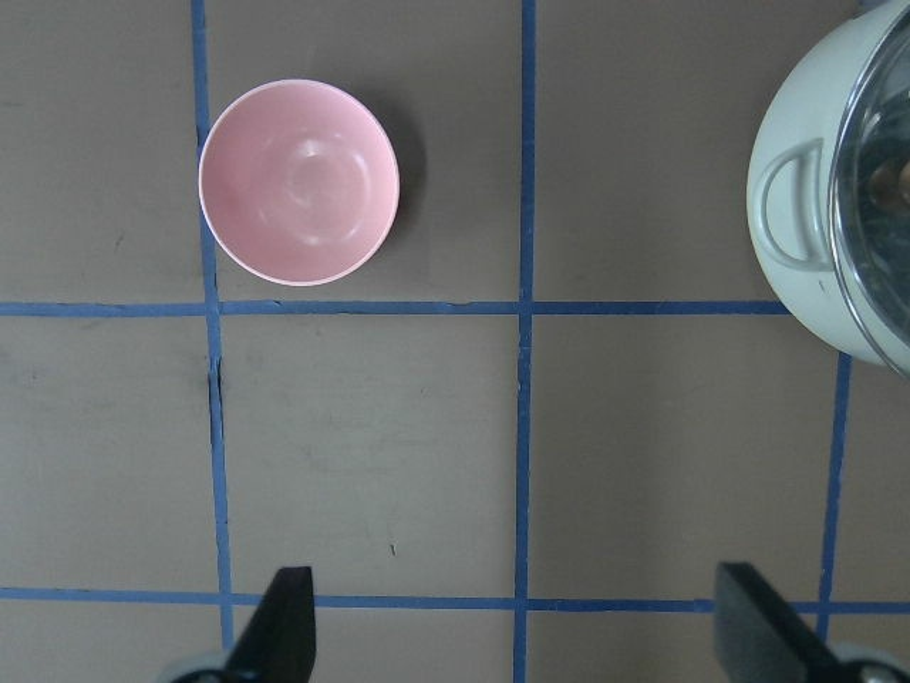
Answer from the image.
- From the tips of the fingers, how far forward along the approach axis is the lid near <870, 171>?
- 11.0 in
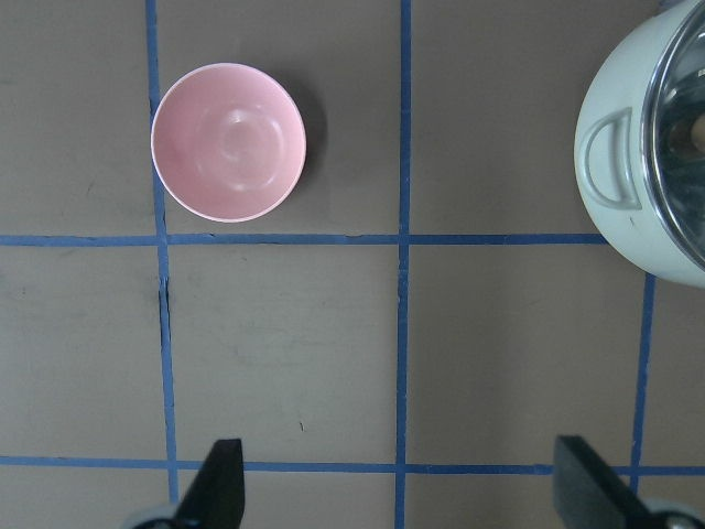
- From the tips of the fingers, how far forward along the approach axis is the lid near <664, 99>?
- 8.2 in
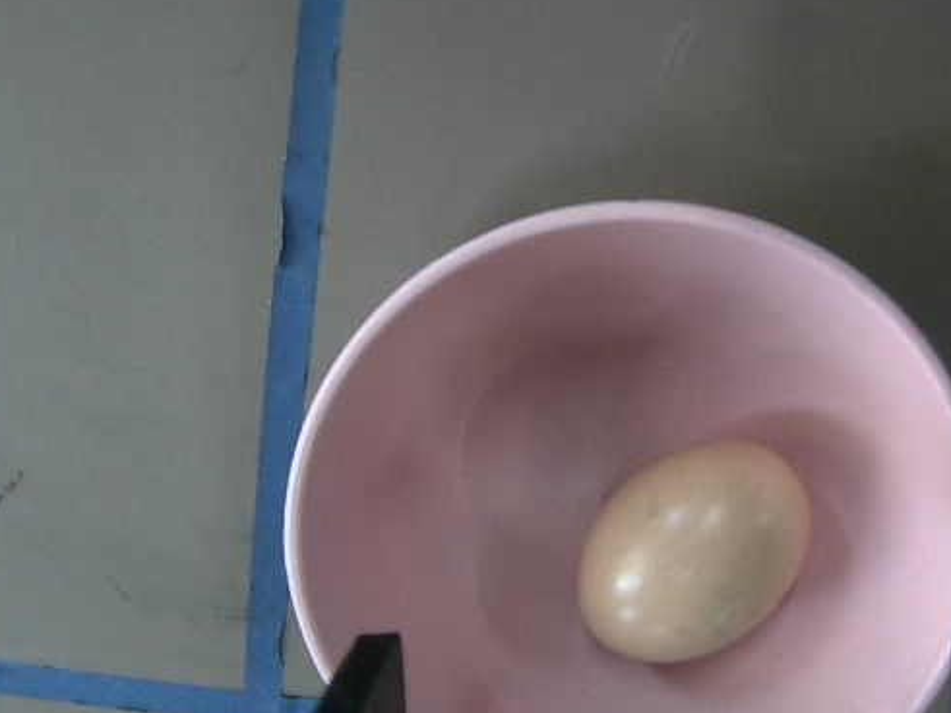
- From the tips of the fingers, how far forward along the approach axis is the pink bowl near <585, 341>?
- 2.1 in
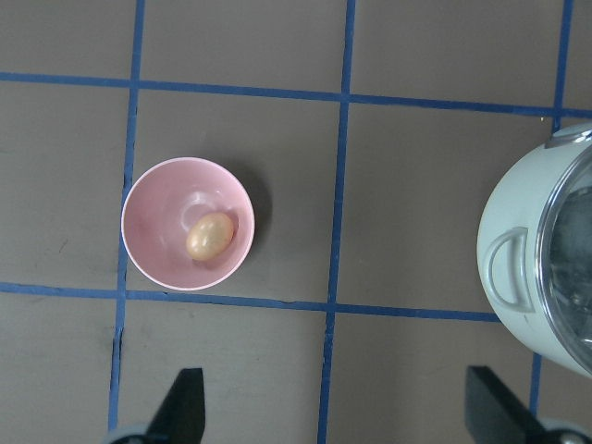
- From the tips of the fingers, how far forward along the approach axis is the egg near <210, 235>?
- 11.6 in
